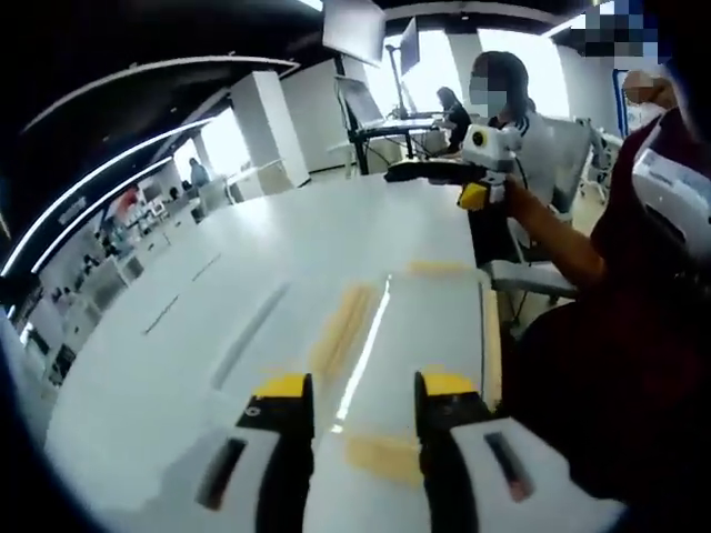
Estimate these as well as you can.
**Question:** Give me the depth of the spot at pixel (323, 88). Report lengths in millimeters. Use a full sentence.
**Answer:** The spot at pixel (323, 88) lies at roughly 3657mm from the camera.

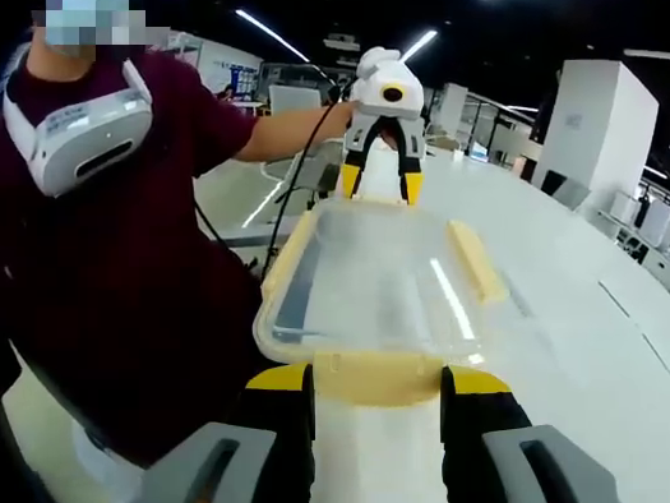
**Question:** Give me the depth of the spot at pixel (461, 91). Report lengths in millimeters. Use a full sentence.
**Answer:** The spot at pixel (461, 91) lies at roughly 5119mm from the camera.

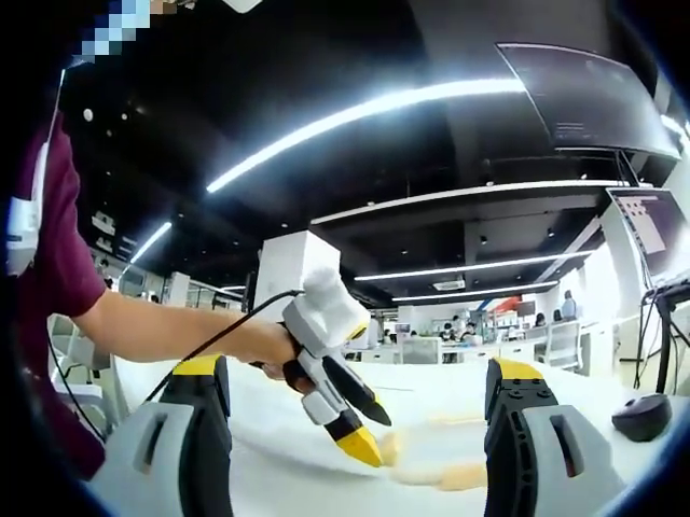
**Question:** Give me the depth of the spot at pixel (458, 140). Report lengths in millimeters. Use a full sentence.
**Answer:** The spot at pixel (458, 140) lies at roughly 2135mm from the camera.

